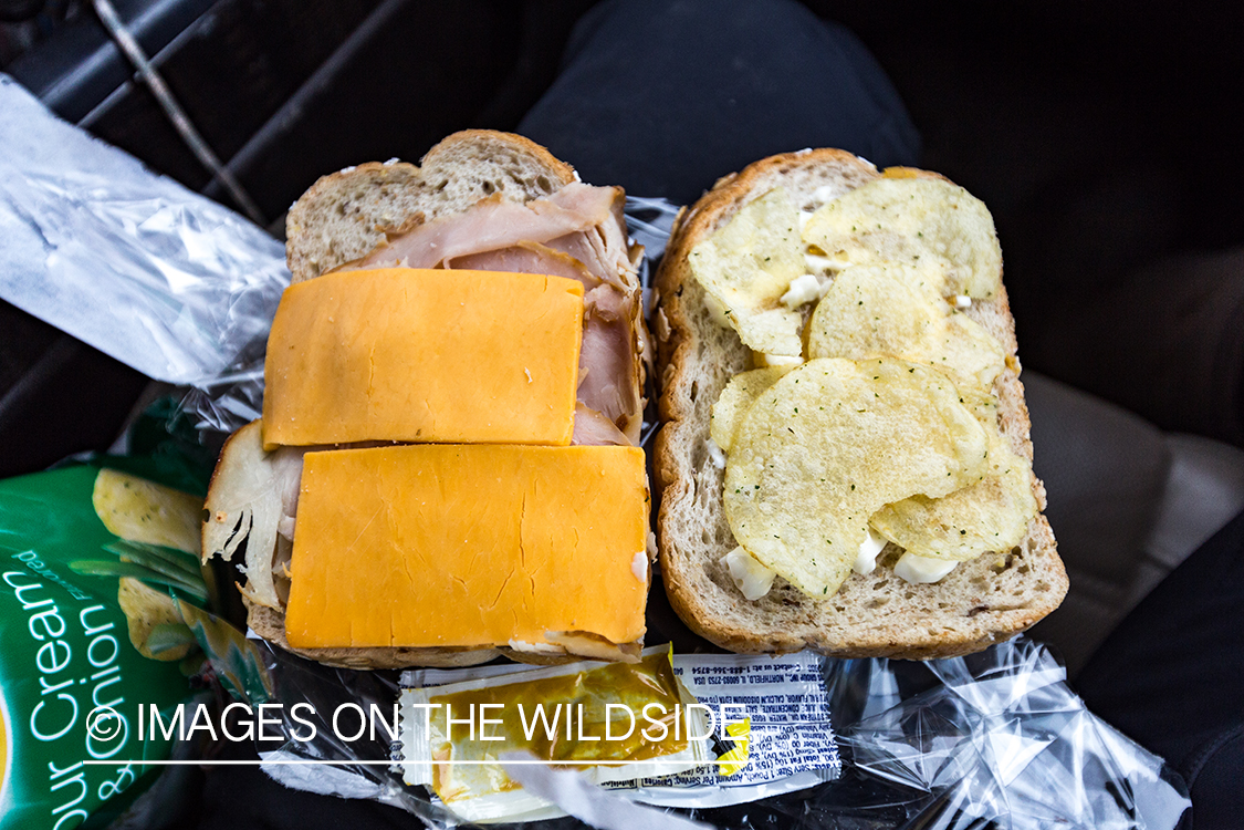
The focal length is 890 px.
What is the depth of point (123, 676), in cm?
20.9
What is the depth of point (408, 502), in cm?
20.2
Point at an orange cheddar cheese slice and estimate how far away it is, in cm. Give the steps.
Position in the image: (469, 547)
Opposite edges: (292, 557), (646, 537)
Size in pixels = √((646 − 292)² + (557 − 537)²) = 355 px
Real size ≈ 8.0 cm
Distance from the camera = focal length × real size / size in pixels = 890 × 8.0 / 355 = 20.1 cm
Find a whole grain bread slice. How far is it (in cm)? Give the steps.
Position in the image: (697, 478)
Opposite edges: (678, 220), (921, 657)
Size in pixels = √((921 − 678)² + (657 − 220)²) = 500 px
Real size ≈ 13.1 cm
Distance from the camera = focal length × real size / size in pixels = 890 × 13.1 / 500 = 23.3 cm
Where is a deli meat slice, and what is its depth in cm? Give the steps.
Position in the image: (556, 252)
Opposite edges: (467, 210), (638, 352)
Size in pixels = √((638 − 467)² + (352 − 210)²) = 222 px
Real size ≈ 5.7 cm
Distance from the camera = focal length × real size / size in pixels = 890 × 5.7 / 222 = 22.9 cm
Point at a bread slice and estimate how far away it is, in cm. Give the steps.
Position in the image: (334, 246)
Opposite edges: (304, 656), (441, 141)
Size in pixels = √((441 − 304)² + (656 − 141)²) = 533 px
Real size ≈ 14.8 cm
Distance from the camera = focal length × real size / size in pixels = 890 × 14.8 / 533 = 24.7 cm
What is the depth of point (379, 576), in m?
0.202
